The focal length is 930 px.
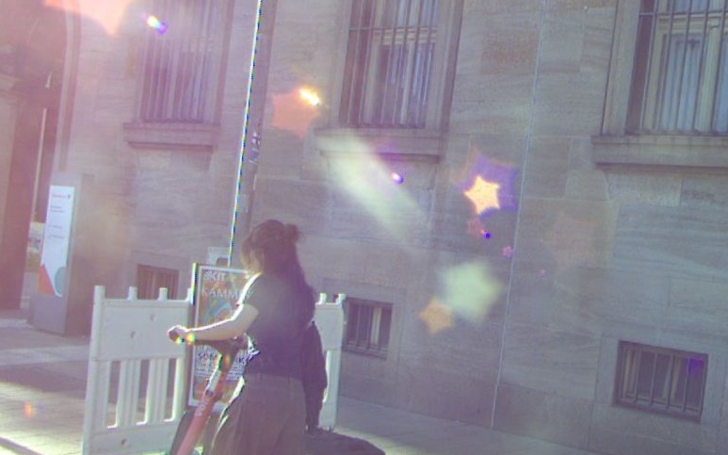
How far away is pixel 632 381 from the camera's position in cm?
759

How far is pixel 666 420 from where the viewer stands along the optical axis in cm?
705

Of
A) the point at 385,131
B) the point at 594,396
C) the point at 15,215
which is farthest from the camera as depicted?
the point at 15,215

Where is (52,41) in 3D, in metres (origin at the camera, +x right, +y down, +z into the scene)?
(-4.71, -2.76, 16.41)

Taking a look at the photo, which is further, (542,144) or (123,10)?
(123,10)

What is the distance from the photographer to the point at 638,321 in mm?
7330

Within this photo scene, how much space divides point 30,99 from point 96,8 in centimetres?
329

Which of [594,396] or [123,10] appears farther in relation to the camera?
[123,10]

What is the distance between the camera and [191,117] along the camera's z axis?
1174 cm

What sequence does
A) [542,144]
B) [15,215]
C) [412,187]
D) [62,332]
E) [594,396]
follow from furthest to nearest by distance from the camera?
[15,215] → [62,332] → [412,187] → [542,144] → [594,396]

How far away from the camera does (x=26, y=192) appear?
1622 centimetres

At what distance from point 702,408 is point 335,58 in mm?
5223

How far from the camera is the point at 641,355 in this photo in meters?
7.59

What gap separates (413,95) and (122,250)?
4.73 metres

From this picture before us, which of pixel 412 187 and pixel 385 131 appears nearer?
pixel 412 187

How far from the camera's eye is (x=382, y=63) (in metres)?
9.69

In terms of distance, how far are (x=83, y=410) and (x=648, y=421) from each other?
464 centimetres

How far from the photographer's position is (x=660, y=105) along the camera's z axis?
307 inches

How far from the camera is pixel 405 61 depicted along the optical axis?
9.49 m

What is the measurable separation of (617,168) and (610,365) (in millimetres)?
1596

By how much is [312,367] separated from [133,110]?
29.0 feet

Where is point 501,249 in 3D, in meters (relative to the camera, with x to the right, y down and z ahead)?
(1.24, 0.18, 8.39)

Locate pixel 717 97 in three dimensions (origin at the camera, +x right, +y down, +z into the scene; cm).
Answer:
(278, -102, 707)
